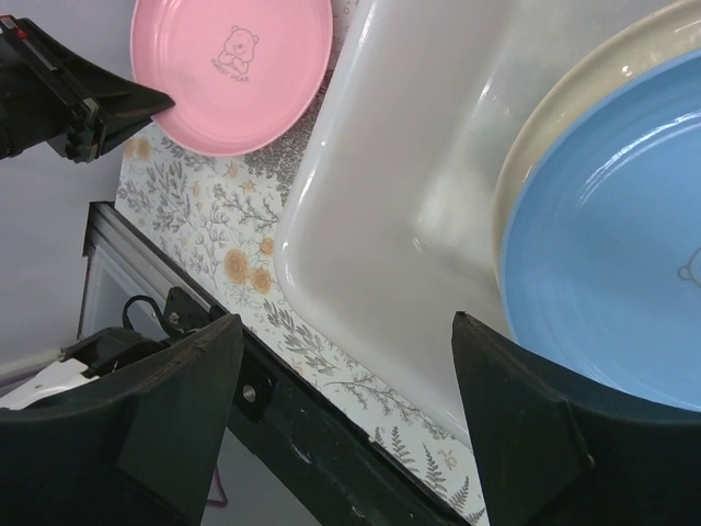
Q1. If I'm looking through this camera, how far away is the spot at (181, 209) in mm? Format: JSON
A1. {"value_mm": 527}

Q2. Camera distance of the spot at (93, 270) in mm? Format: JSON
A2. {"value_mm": 679}

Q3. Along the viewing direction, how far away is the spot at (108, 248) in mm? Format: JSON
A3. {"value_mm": 640}

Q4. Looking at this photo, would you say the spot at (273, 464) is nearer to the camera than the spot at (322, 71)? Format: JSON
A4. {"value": false}

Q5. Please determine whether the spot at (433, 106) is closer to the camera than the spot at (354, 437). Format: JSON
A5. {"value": true}

